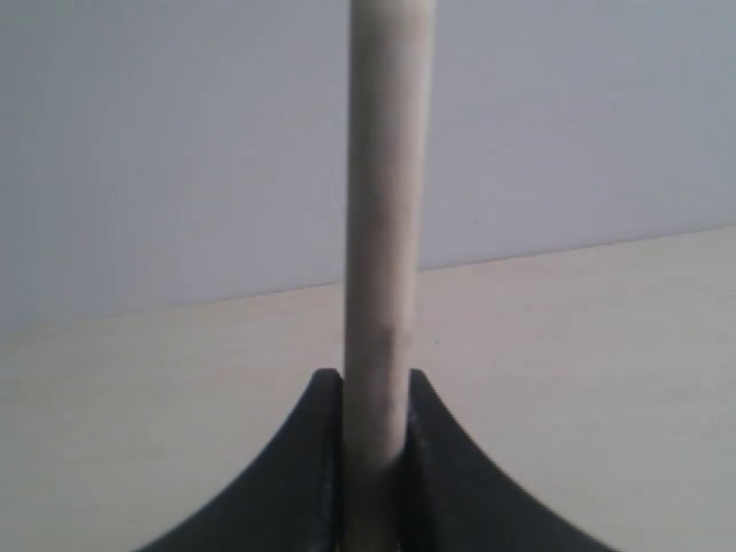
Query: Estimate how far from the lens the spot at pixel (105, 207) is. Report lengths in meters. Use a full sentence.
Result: The estimated depth of the spot at pixel (105, 207) from the camera is 0.57 m.
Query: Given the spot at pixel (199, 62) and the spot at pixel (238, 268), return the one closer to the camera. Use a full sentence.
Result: Looking at the spot at pixel (199, 62) and the spot at pixel (238, 268), what sits nearer the lens is the spot at pixel (199, 62).
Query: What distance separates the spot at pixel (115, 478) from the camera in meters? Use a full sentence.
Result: Measured from the camera, the spot at pixel (115, 478) is 0.41 m away.
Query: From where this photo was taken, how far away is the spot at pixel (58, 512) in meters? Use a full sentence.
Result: The image puts the spot at pixel (58, 512) at a depth of 0.39 m.
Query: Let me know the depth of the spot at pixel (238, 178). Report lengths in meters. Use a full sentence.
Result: The camera sees the spot at pixel (238, 178) at a depth of 0.54 m.
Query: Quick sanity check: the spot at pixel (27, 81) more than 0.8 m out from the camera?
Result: No
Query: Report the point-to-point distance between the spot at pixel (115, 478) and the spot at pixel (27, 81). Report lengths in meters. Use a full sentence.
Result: The distance from the spot at pixel (115, 478) to the spot at pixel (27, 81) is 0.36 m.
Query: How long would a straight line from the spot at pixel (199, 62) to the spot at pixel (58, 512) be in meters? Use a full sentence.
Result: A straight line from the spot at pixel (199, 62) to the spot at pixel (58, 512) would be 0.36 m long.
